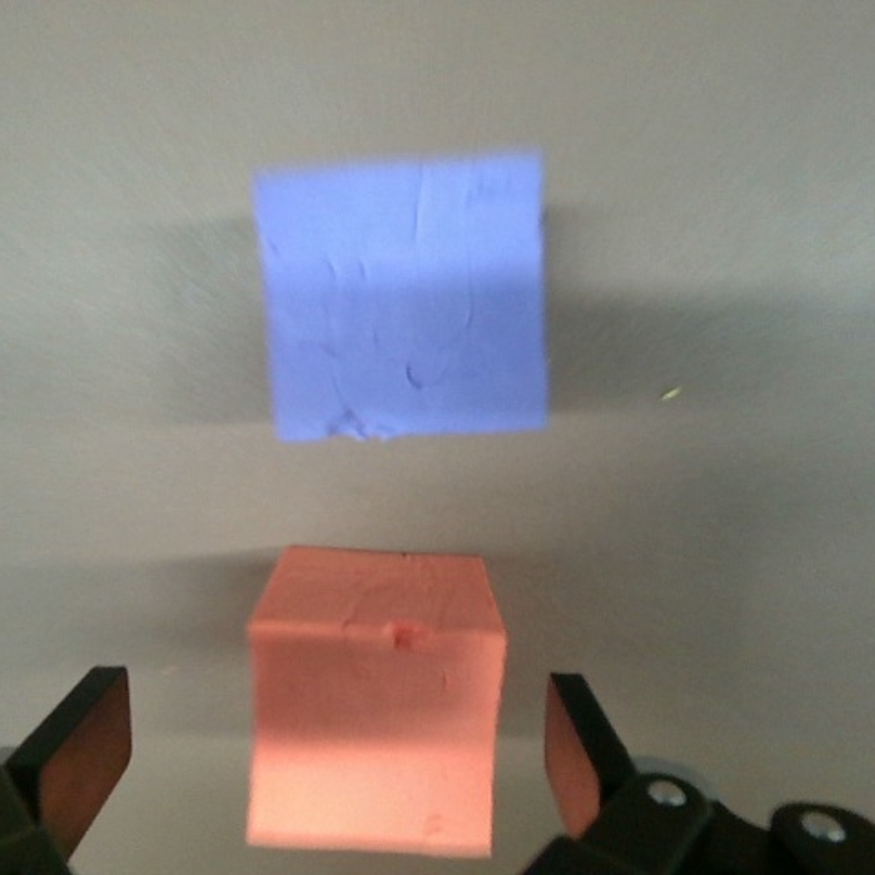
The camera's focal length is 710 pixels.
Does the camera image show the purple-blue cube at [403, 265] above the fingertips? Yes.
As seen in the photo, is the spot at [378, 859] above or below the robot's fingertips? Below.
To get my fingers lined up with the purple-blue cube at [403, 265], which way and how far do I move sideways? 1.5 centimetres to the right.
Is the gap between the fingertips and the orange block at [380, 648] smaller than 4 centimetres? Yes.
